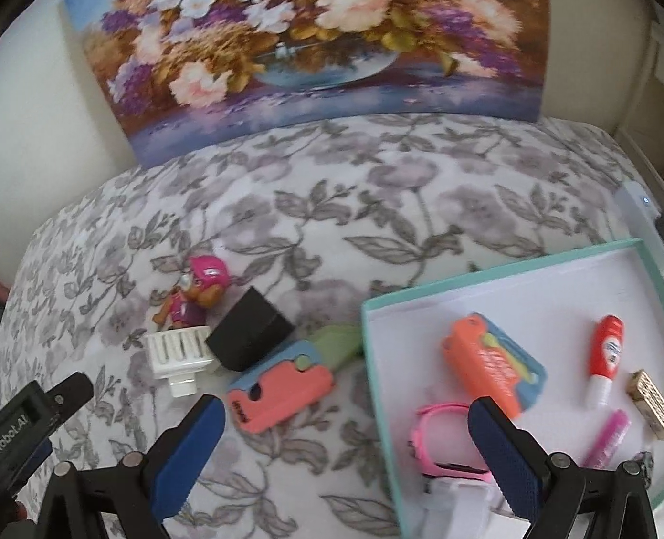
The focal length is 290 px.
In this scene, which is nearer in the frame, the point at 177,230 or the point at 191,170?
the point at 177,230

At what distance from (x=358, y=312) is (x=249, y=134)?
300 millimetres

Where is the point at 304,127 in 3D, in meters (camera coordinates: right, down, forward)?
(-0.037, -0.185, 0.347)

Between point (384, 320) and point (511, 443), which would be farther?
point (384, 320)

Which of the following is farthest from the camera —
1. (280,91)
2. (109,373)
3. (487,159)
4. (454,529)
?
(280,91)

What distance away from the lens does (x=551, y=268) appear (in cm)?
18.4

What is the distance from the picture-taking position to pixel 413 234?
0.775 ft

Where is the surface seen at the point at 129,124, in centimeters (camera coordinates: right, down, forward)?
(-30.4, -23.3, 32.6)

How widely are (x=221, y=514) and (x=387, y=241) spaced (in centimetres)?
25.4

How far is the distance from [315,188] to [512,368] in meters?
0.231

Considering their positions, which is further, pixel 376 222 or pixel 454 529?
pixel 376 222

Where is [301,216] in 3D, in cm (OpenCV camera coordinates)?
(-2.7, -4.8, 26.5)

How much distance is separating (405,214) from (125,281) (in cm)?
30.5

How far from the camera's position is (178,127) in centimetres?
34.5

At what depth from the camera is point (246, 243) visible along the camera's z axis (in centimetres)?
26.2

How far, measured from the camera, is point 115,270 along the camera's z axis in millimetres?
291

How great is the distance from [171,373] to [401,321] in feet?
0.535

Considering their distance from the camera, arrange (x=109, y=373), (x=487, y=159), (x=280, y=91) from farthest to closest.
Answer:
(x=280, y=91), (x=487, y=159), (x=109, y=373)

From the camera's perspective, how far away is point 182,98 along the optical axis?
31.1cm

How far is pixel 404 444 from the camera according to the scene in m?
0.156

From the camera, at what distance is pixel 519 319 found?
0.182 m

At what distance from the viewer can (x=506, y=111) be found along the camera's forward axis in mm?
303

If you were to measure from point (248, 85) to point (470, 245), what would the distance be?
0.318m
